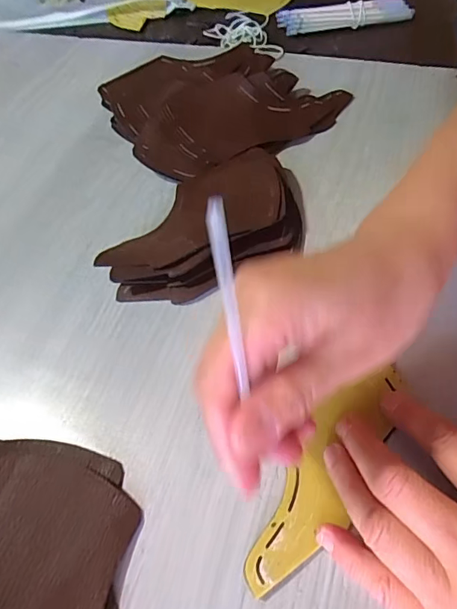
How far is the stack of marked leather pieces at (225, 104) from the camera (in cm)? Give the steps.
Edge pixels: (138, 160), (346, 92)
True size ≈ 19.3 cm
Size in pixels = √((346 − 138)² + (160 − 92)²) = 219 px
Focal length ≈ 450 px
Distance from the camera = focal length × true size ÷ size in pixels = 450 × 19.3 ÷ 219 = 39.7 cm
